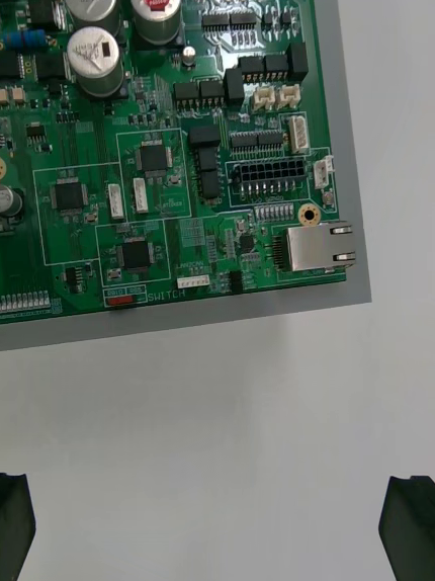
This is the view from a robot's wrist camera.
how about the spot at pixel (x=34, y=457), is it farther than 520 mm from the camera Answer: No
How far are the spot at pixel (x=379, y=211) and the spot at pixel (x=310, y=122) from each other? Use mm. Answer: Roughly 168 mm.
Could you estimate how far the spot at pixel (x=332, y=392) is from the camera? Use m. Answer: Around 0.301 m.
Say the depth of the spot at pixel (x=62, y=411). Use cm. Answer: 28.4 cm.
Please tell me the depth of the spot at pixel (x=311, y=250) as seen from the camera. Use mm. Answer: It's 149 mm away.
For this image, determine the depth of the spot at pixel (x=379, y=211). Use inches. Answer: Somewhere near 12.0 in.
